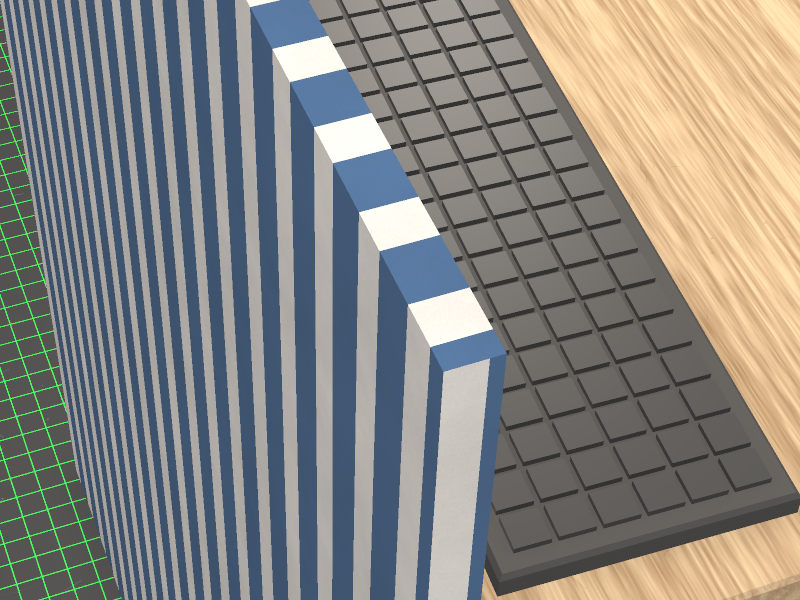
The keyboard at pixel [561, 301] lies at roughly 837 mm from the camera.
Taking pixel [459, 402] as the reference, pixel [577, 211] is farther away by 303 mm.
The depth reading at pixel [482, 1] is 970 mm.
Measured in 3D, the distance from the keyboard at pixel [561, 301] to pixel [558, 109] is 125 mm.
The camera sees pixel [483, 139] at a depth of 903 mm.
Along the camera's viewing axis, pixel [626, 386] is 810 mm out.
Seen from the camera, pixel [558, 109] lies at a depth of 923 mm.
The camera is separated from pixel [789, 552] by 773 mm.
